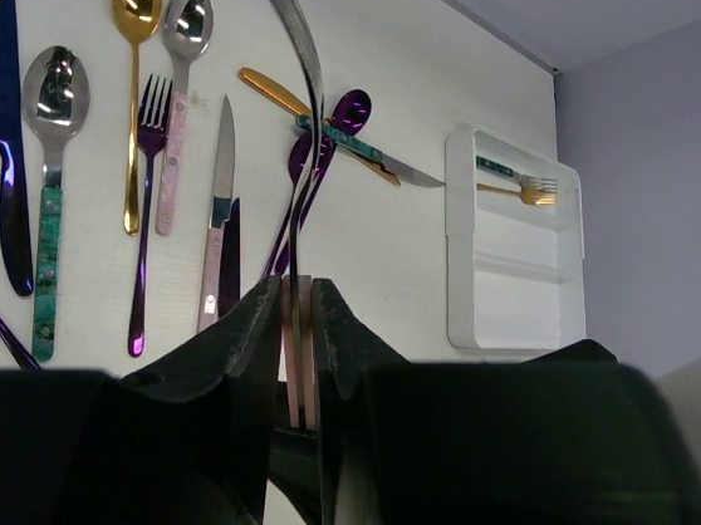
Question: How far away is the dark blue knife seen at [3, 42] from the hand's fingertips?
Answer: ~0.310 m

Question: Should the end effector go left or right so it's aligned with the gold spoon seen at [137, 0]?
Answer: left

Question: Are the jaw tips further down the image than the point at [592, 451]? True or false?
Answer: false

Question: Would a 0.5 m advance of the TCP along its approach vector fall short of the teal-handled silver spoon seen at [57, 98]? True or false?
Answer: false

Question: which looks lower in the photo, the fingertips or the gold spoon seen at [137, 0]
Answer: the fingertips

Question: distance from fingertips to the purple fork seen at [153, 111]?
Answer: ~0.288 m

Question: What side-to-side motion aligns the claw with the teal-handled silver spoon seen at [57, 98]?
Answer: left by 0.169 m

